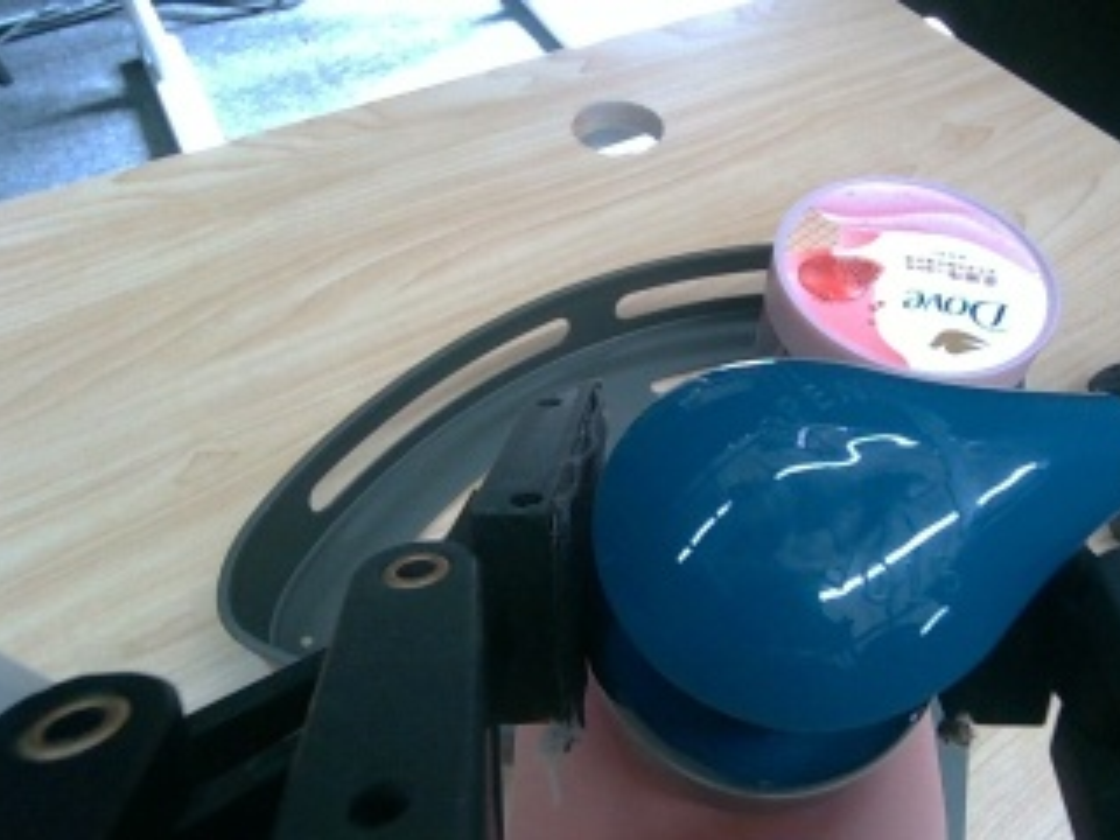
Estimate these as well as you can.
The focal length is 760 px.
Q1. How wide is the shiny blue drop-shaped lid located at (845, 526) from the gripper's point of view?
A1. That'd be about 4.5 centimeters.

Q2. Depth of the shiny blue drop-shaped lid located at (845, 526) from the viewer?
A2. It's 7.2 centimeters away.

